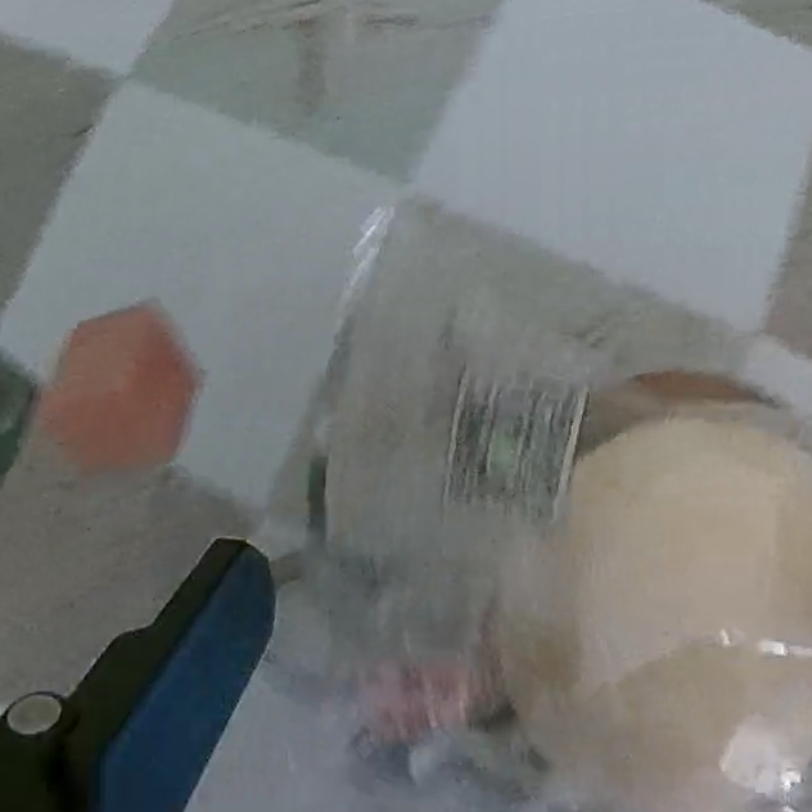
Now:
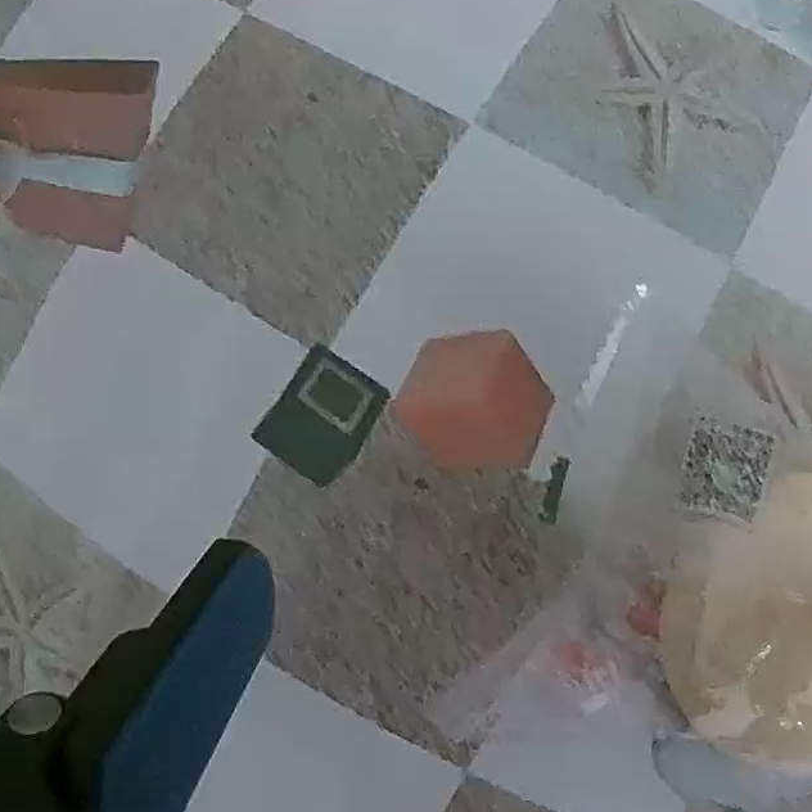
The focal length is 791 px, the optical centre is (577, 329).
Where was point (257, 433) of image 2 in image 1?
out of view
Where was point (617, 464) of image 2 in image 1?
[278, 444]
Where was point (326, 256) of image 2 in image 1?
out of view
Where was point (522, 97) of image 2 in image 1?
[177, 37]
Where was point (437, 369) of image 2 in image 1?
[84, 356]
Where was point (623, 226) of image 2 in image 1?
[276, 162]
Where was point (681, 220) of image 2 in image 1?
[346, 143]
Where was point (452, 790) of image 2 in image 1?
out of view
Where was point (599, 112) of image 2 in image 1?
[257, 37]
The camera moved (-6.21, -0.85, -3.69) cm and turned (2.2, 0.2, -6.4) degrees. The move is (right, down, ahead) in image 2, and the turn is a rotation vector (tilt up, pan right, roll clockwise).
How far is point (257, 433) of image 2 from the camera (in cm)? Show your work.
Same point in image 1: out of view, so can't triangulate
Estimated depth ≈ 15.3 cm
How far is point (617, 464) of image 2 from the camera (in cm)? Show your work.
Same point in image 1: (278, 444)
Lens distortion: too large to triangulate
Estimated depth ≈ 16.1 cm
